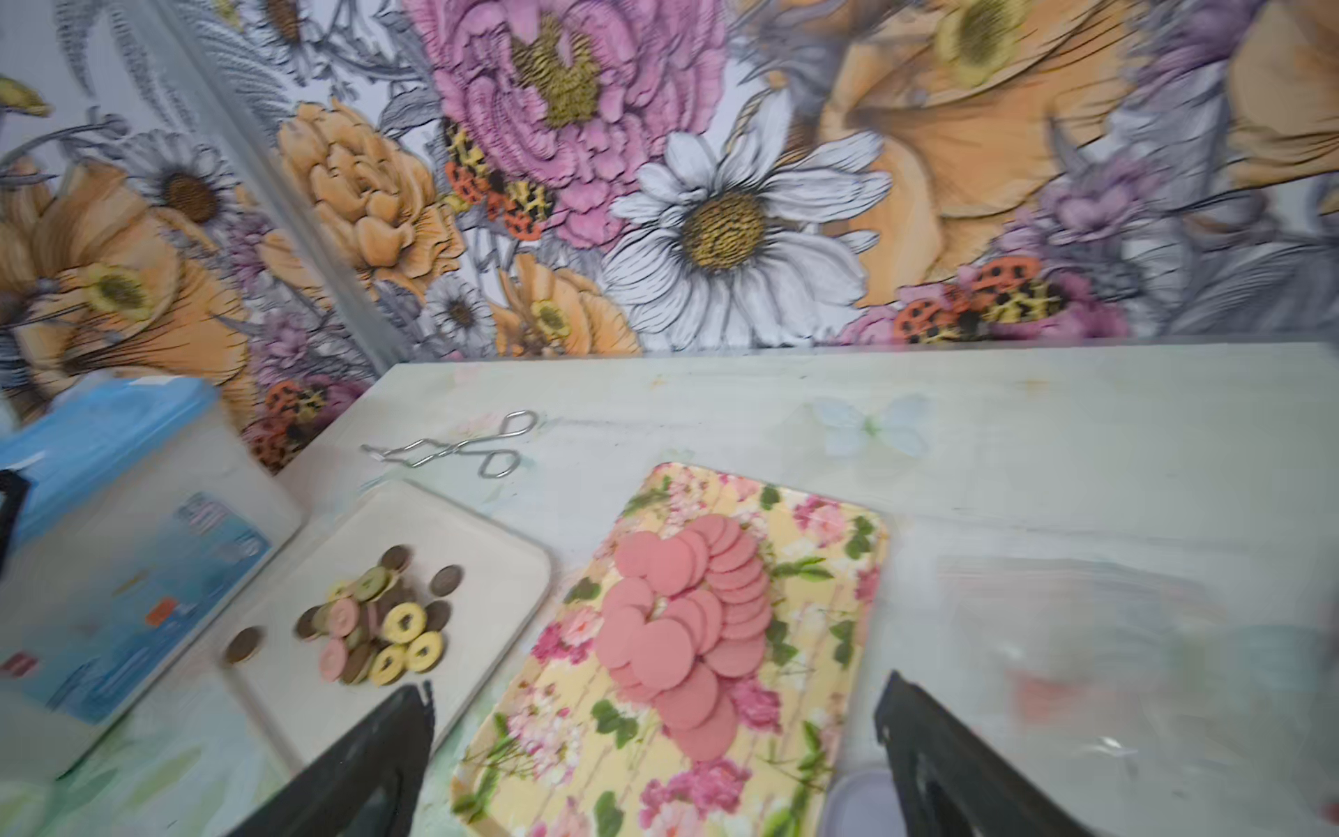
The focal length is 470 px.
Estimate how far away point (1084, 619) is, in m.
0.29
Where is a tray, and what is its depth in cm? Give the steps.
Pixel: (569, 765)
Edge pixels: (540, 639), (844, 713)
Apparent span = sqrt((844 - 540)**2 + (713 - 639)**2) = 313 px
Real span ~ 21.9 cm
Distance = focal length * real span / apparent span = 470 * 21.9 / 313 = 32.9 cm
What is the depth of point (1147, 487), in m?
0.34
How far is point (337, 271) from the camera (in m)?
0.78
